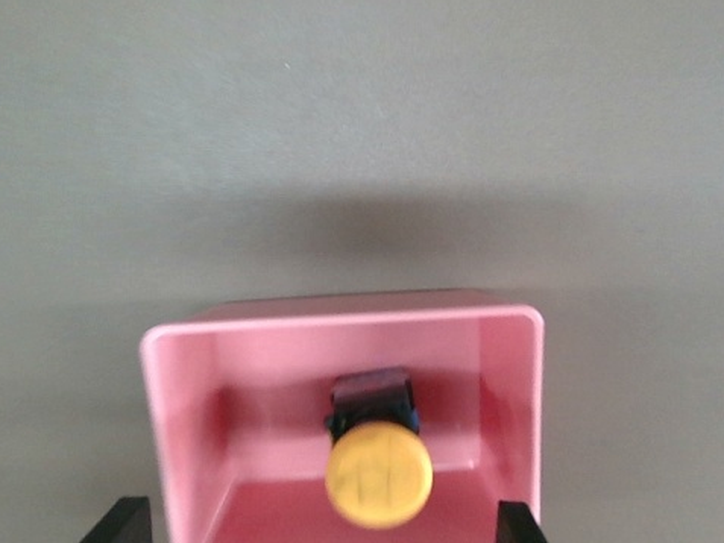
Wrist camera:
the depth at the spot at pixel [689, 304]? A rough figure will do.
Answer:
approx. 29 centimetres
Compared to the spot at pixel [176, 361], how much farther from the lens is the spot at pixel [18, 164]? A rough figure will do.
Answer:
approx. 4 centimetres
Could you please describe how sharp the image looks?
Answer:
Somewhat blurry and soft.
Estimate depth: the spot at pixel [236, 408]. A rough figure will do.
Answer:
approx. 29 centimetres
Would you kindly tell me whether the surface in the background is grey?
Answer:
Yes, it is grey.
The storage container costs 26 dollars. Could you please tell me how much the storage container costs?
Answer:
26 dollars.
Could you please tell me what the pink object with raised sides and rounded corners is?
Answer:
It is an open pink plastic box or tray.
